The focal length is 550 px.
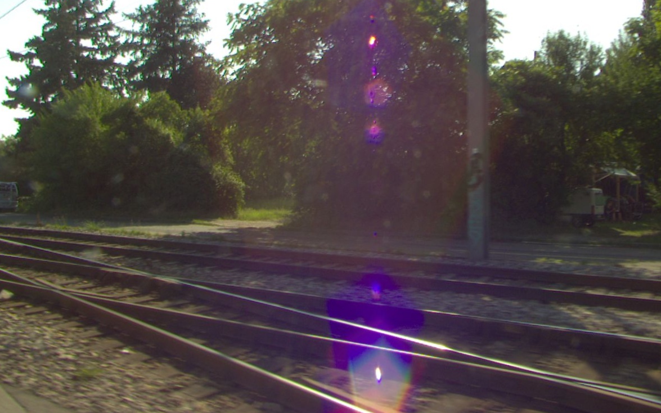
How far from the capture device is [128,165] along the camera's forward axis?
28.1 m

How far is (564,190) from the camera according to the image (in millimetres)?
21225

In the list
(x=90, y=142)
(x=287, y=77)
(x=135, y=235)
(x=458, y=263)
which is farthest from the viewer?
(x=90, y=142)

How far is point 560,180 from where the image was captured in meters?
19.2

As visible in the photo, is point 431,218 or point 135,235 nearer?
point 135,235

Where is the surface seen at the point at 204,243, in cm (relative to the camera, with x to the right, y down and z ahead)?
(-331, 94, 1500)

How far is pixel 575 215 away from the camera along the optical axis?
24.3 meters

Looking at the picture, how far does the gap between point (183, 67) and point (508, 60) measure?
35549 millimetres

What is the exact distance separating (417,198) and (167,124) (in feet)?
55.0

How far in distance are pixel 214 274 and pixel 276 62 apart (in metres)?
9.52

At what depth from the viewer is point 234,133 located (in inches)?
906

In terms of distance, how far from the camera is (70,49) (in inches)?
1741

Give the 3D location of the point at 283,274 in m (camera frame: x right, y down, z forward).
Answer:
(-0.84, 1.18, 10.16)

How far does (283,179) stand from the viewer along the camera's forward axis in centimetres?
2055

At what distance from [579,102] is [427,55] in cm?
577

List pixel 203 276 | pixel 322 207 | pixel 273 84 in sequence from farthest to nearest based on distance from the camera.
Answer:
pixel 322 207 > pixel 273 84 > pixel 203 276

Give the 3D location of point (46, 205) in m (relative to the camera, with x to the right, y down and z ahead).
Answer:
(-17.51, -0.13, 35.69)

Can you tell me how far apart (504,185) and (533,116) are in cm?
478

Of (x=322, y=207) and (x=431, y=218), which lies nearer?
(x=431, y=218)

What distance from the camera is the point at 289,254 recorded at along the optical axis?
1216cm

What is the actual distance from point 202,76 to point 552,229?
38.0 m

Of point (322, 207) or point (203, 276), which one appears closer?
point (203, 276)

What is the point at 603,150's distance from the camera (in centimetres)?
2064
